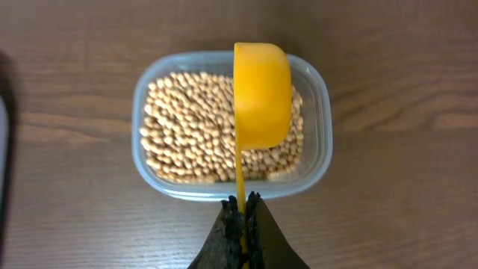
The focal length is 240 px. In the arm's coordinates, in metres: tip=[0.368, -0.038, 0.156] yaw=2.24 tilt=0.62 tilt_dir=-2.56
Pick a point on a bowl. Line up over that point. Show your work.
Bowl: pixel (213, 62)
Where the gripper would land: (229, 201)
Offset right in the image ≈ -0.015 m
Offset up in the image ≈ 0.114 m
Image right, in the arm's axes = (cos(yaw), sin(yaw)) = (cos(2.24), sin(2.24)) = (-0.620, 0.784)
Image up, in the arm's axes = (-sin(yaw), cos(yaw)) = (-0.784, -0.620)
Move = offset right × image right + offset up × image up = -0.015 × (-0.620, 0.784) + 0.114 × (-0.784, -0.620) = (-0.080, -0.082) m
Goal = tip + move = (0.368, -0.038) + (-0.080, -0.082) = (0.288, -0.120) m
Distance to move = √((-0.080)² + (-0.082)²) = 0.115 m
Already lined up (within 0.02 m)? 0.115 ≥ 0.02, so no
